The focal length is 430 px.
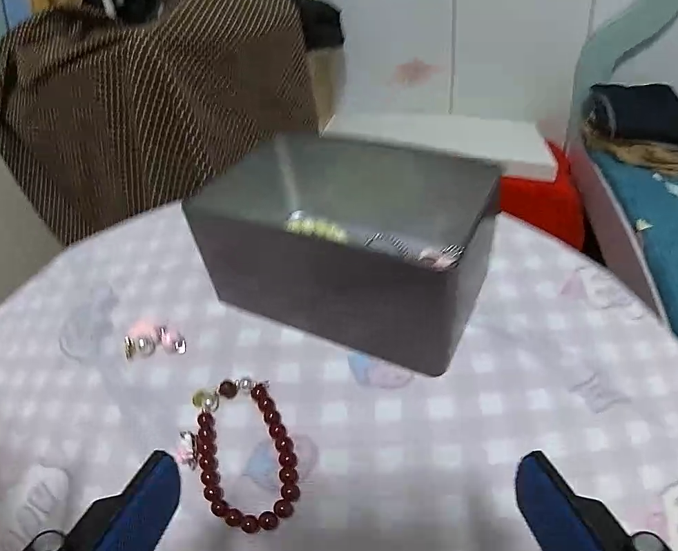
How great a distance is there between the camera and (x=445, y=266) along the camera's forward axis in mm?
153

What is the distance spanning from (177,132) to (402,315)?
1.772 ft

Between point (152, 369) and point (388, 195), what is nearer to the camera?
point (152, 369)

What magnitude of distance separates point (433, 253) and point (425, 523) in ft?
0.528

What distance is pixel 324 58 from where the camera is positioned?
118.5cm

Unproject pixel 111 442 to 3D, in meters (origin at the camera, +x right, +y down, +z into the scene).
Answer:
(-0.119, 0.082, 0.186)

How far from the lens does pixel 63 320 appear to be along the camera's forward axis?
0.860 feet

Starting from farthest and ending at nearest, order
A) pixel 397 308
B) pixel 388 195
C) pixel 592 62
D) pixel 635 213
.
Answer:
pixel 592 62
pixel 635 213
pixel 388 195
pixel 397 308

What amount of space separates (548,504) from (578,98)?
133.1 cm

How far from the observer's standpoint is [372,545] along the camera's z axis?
0.141m

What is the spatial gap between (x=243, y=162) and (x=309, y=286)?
0.095 metres

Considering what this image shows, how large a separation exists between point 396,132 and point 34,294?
3.394ft

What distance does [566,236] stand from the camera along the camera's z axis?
103.9 centimetres

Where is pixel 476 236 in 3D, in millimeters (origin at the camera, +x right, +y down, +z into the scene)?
(58, -17, 174)

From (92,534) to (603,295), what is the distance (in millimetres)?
267

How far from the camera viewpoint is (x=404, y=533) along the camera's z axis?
0.470 feet

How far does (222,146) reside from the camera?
0.663m

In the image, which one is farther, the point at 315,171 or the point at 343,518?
the point at 315,171

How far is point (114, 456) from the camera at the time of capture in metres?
0.180

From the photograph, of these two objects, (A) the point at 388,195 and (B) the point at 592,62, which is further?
(B) the point at 592,62

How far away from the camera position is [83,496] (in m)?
0.163

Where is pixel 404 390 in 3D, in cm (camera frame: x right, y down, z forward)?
(3.1, 5.4, 19.4)

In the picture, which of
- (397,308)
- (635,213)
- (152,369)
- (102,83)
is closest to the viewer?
(397,308)
